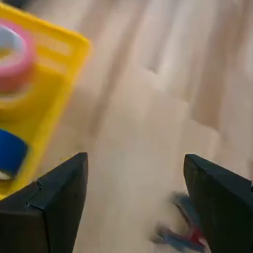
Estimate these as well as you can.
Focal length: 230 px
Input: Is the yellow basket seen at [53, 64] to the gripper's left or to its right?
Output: left
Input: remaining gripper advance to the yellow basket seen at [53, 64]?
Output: 142 mm
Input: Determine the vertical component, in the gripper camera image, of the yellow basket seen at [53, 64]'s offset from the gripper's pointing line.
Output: 38 mm up
